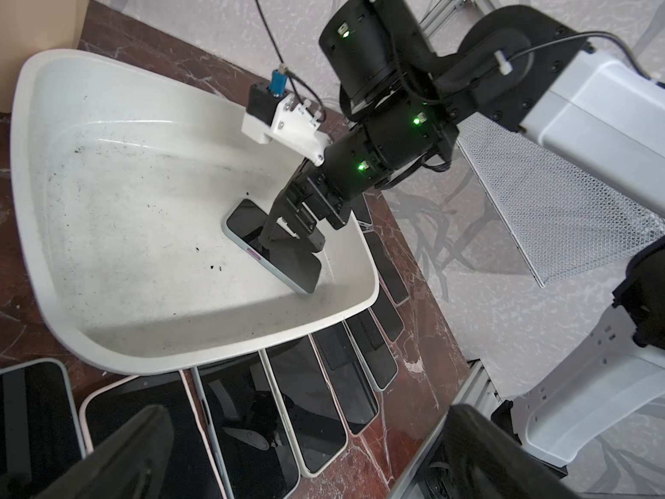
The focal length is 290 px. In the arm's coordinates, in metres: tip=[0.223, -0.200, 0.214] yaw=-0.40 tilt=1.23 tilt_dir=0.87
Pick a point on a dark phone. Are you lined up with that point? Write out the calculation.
Dark phone: pixel (344, 369)
Where the gripper would land, going straight down: (140, 460)
Gap right in the image ≈ 0.223 m
Gap up in the image ≈ 0.104 m
Image right, in the arm's axes = (cos(yaw), sin(yaw)) = (cos(-0.40), sin(-0.40)) = (0.921, -0.389)
Image up, in the arm's axes = (-sin(yaw), cos(yaw)) = (0.389, 0.921)
Move = gap right × image right + gap up × image up = 0.223 × (0.921, -0.389) + 0.104 × (0.389, 0.921) = (0.246, 0.009) m
Target = tip + move = (0.223, -0.200) + (0.246, 0.009) = (0.469, -0.191) m
Distance to move = √(0.246² + 0.009²) = 0.246 m
Lined up (within 0.02 m)? 0.246 ≥ 0.02, so no
